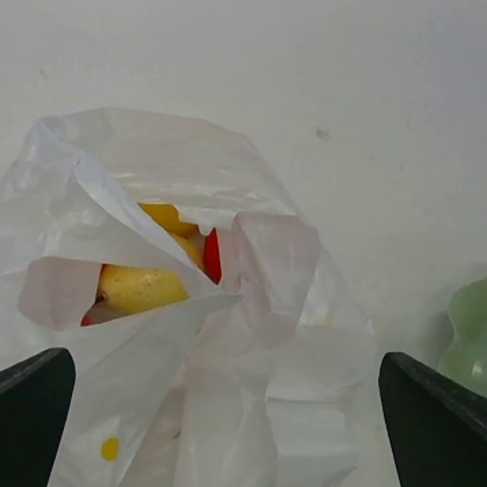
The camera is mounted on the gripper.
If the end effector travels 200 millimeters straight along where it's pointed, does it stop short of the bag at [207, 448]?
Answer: No.
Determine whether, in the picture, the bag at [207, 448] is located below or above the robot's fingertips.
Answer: Below.
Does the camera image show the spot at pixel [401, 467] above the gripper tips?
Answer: No.
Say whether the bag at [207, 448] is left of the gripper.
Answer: Yes.
